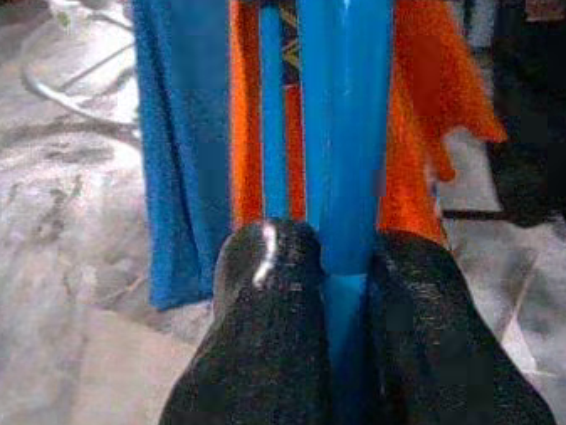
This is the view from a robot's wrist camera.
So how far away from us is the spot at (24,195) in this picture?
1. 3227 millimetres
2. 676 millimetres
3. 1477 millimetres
3. 1477 millimetres
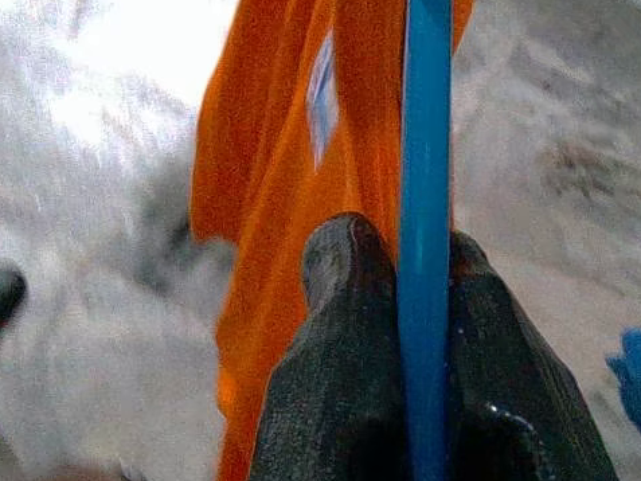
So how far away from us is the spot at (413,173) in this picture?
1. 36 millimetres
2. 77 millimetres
2. 77 millimetres
